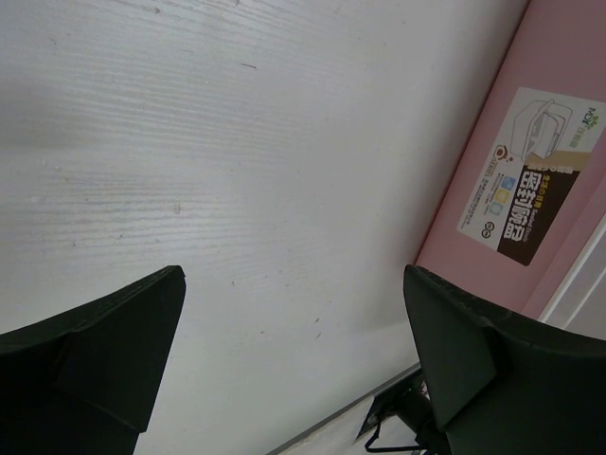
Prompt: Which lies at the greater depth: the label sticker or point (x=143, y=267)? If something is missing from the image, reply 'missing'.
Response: the label sticker

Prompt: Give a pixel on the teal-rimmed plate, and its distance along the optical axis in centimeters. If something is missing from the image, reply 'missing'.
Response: missing

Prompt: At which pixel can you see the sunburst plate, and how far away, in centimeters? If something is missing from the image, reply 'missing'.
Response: missing

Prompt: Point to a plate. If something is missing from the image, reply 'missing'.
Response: missing

